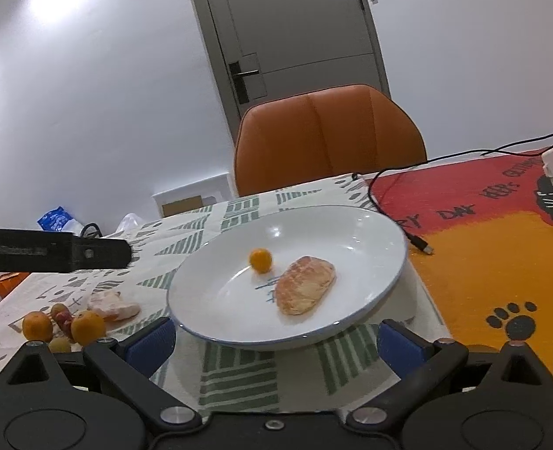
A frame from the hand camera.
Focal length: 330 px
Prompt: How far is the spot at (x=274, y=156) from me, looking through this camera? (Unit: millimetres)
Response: 777 millimetres.

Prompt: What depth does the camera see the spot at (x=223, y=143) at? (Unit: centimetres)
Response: 171.5 centimetres.

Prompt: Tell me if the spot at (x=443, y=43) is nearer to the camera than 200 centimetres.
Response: Yes.

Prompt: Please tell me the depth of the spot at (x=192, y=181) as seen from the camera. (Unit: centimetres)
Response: 179.2 centimetres.

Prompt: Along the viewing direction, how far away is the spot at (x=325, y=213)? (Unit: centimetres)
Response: 34.3 centimetres.

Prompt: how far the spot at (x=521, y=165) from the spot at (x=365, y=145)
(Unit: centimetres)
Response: 42.1 centimetres.

